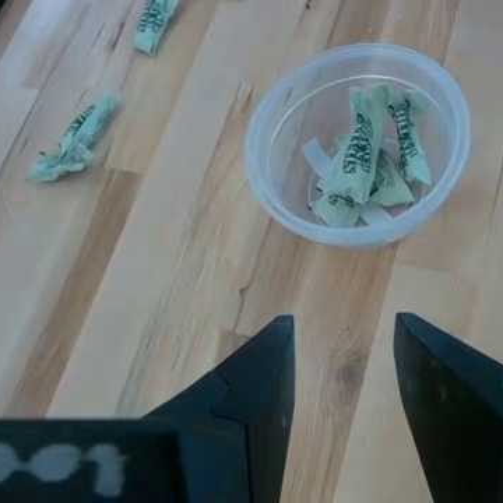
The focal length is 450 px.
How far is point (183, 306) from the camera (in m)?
0.266
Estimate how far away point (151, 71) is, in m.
0.336
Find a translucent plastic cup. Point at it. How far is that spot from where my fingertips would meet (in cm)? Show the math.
Where the fingertips would meet: at (349, 335), depth ≈ 11.0 cm
Translucent plastic cup: at (302, 113), depth ≈ 24.8 cm
Ahead = object depth − fingertip depth = 24.8 − 11.0 = 13.8 cm
Right of the fingertips ≈ -1.3 cm
Down from the fingertips ≈ -9.7 cm
Total distance = √(ahead² + right² + down²) = √(13.8² + (-1.3)² + (-9.7)²) = 16.9 cm
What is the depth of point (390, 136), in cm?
25.7
